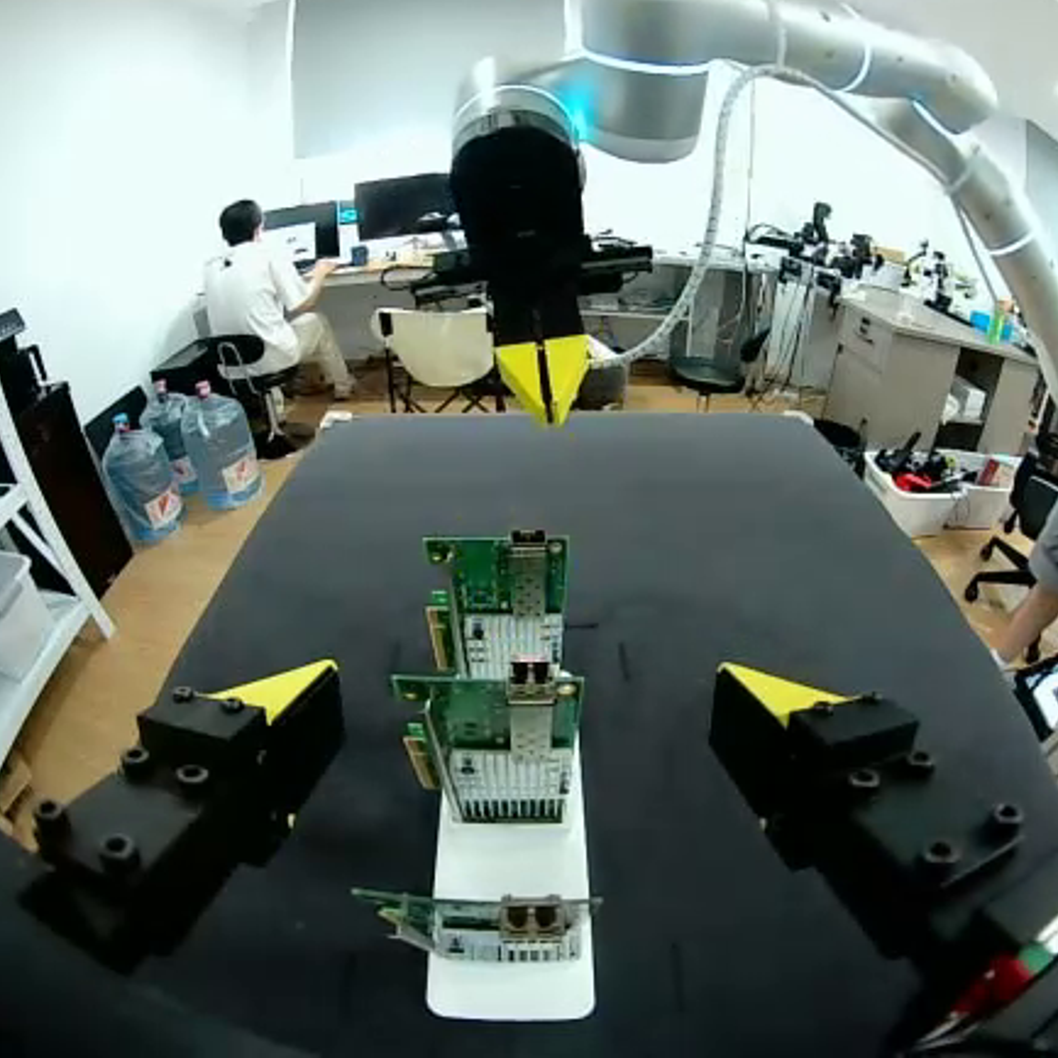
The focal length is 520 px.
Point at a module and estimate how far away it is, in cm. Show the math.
Pixel: (497, 616)
Endpoints: (428, 607), (562, 603)
Span in the image = sqrt((562 - 428)^2 + (607 - 603)^2) = 134 px
Physical span: about 6.7 cm
Depth = focal length * physical span / span in the image = 520 * 6.7 / 134 = 26.0 cm
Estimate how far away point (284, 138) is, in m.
2.446
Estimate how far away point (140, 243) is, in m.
1.780
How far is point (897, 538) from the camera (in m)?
0.441
